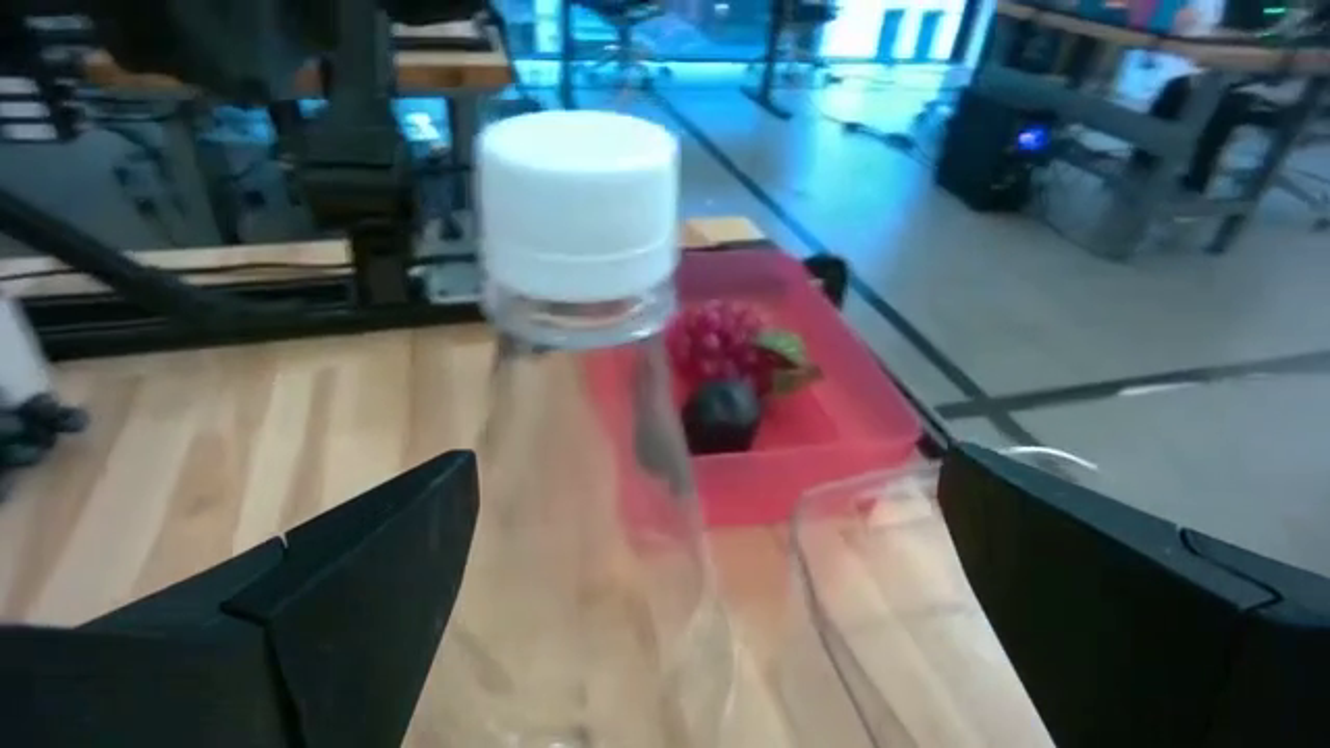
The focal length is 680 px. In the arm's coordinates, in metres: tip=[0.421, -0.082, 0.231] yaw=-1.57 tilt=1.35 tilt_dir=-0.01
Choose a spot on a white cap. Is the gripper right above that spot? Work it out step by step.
White cap: pixel (580, 208)
Going straight down, the gripper lands: below the image
Offset right in the image ≈ -0.023 m
Offset up in the image ≈ 0.006 m
Image right, in the arm's axes = (cos(yaw), sin(yaw)) = (cos(-1.57), sin(-1.57)) = (0.001, -1.000)
Image up, in the arm's axes = (-sin(yaw), cos(yaw)) = (1.000, 0.001)
Move = offset right × image right + offset up × image up = -0.023 × (0.001, -1.000) + 0.006 × (1.000, 0.001) = (0.006, 0.023) m
Target = tip + move = (0.421, -0.082) + (0.006, 0.023) = (0.427, -0.059) m
Length of the move = √(0.006² + 0.023²) = 0.024 m
Lined up (within 0.02 m)? 0.024 ≥ 0.02, so no
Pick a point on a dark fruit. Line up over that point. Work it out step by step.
Dark fruit: pixel (724, 408)
Going straight down, the gripper lands: below the image
Offset right in the image ≈ 0.035 m
Offset up in the image ≈ 0.273 m
Image right, in the arm's axes = (cos(yaw), sin(yaw)) = (cos(-1.57), sin(-1.57)) = (0.001, -1.000)
Image up, in the arm's axes = (-sin(yaw), cos(yaw)) = (1.000, 0.001)
Move = offset right × image right + offset up × image up = 0.035 × (0.001, -1.000) + 0.273 × (1.000, 0.001) = (0.273, -0.035) m
Target = tip + move = (0.421, -0.082) + (0.273, -0.035) = (0.694, -0.117) m
Length of the move = √(0.273² + (-0.035)²) = 0.275 m
Lined up before the move (within 0.02 m)? 0.275 ≥ 0.02, so no
